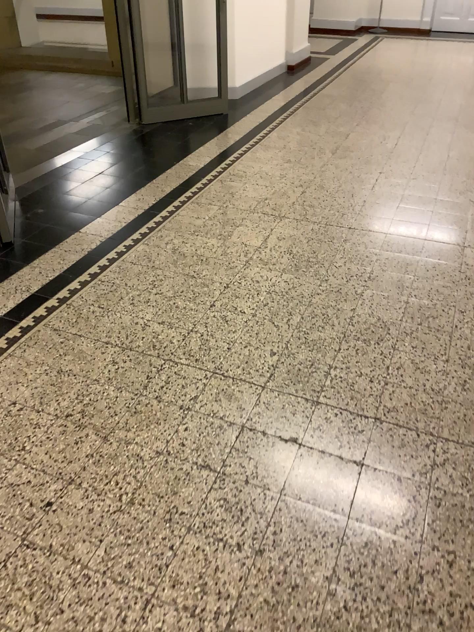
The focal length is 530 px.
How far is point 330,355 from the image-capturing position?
207 cm

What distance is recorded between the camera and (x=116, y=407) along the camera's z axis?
6.08ft

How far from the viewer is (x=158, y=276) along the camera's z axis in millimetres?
2586

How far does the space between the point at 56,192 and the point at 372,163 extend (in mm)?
2247

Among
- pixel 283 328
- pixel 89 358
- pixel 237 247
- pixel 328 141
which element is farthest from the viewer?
pixel 328 141

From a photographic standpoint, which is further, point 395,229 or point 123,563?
point 395,229

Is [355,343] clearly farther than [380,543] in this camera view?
Yes

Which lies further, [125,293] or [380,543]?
[125,293]

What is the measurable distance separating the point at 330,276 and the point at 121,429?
4.24 ft

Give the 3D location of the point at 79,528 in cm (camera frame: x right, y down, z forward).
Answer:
(-44, 61, 147)

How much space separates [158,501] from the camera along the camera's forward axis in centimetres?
154

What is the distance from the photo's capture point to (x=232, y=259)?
2717 mm

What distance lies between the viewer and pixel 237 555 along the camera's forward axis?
4.59ft

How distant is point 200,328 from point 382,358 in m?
0.75

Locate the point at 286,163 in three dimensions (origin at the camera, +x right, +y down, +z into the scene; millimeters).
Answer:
(373, -1084, 3896)

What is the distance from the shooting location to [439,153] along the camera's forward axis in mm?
4047

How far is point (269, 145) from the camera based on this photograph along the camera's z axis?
424 centimetres

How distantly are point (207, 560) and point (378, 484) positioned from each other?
1.82 ft

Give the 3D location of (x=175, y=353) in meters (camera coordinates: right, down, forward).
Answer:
(-0.24, 0.17, 2.10)

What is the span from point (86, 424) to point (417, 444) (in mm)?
1098

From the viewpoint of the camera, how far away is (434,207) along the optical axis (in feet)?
10.5

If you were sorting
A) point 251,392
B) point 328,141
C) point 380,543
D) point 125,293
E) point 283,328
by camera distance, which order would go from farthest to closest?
point 328,141
point 125,293
point 283,328
point 251,392
point 380,543

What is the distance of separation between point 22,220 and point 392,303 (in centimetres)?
211
